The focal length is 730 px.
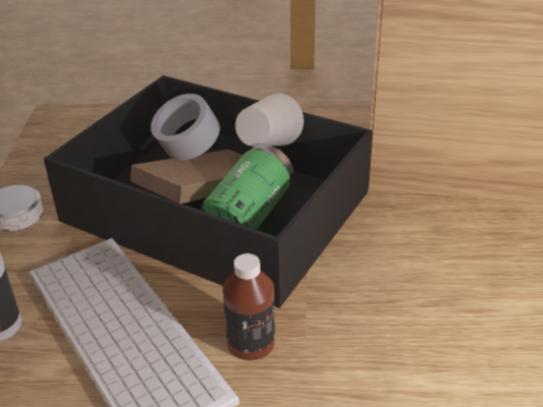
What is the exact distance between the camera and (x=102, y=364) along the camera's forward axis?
0.894 m

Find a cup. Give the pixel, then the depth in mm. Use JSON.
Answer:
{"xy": [270, 121], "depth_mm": 1087}

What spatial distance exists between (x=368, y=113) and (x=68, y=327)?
0.719 meters

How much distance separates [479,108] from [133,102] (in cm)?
55.9

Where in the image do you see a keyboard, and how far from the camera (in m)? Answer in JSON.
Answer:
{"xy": [131, 346], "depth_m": 0.919}

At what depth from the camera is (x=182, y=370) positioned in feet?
2.903

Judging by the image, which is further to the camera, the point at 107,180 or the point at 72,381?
the point at 107,180

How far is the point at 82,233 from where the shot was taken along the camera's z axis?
3.685 ft

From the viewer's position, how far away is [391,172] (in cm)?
117.5

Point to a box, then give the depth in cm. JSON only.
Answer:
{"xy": [185, 175], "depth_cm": 108.1}

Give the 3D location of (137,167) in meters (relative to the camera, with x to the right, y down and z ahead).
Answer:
(-0.202, -0.054, 1.086)

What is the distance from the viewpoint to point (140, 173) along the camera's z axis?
42.64 inches

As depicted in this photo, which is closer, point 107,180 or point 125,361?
point 125,361

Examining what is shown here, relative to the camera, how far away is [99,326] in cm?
94.8

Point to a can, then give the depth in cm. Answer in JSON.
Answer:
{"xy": [13, 208], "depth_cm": 112.1}

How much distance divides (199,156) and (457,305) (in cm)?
47.4

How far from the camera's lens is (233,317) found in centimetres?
87.8

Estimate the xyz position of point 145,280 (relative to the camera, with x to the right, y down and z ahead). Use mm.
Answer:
(-177, 108, 1019)

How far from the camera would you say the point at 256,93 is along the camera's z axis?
9.634 ft

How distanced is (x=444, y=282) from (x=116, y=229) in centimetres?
48.3
